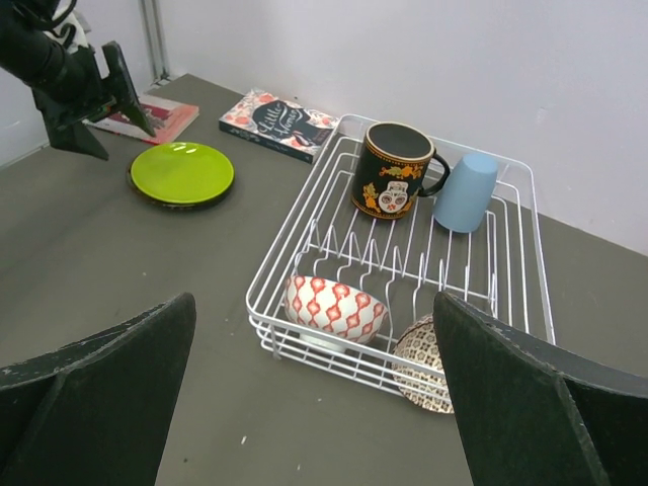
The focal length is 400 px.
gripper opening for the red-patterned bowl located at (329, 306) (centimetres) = 4.8
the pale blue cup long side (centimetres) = 12.2
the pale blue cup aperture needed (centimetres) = 6.9
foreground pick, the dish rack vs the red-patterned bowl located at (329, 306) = red-patterned bowl
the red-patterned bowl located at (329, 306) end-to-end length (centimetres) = 10.3
